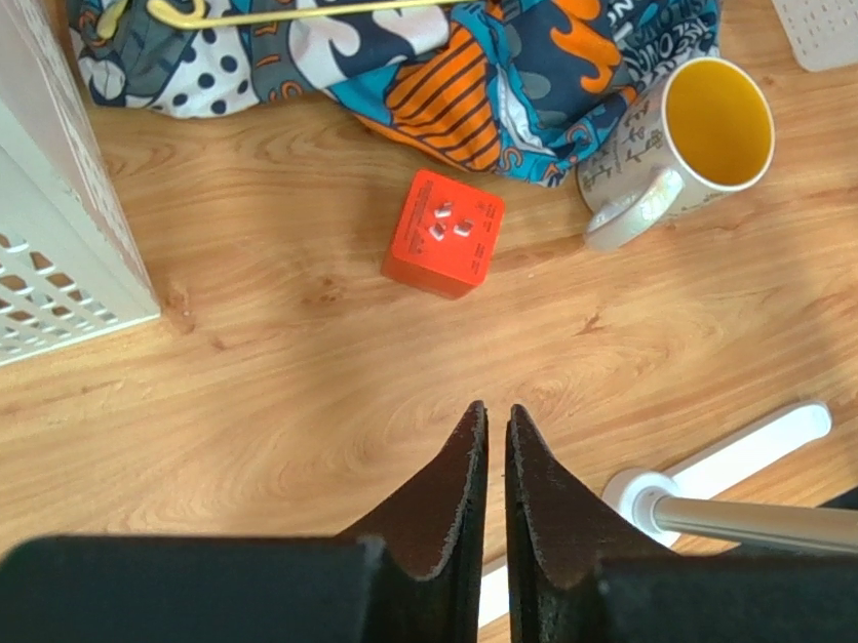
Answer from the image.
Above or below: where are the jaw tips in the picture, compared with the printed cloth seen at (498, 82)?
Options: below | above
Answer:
below
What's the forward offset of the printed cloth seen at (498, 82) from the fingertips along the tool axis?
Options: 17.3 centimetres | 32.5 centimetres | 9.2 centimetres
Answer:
32.5 centimetres
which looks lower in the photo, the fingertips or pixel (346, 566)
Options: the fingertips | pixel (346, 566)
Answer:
pixel (346, 566)
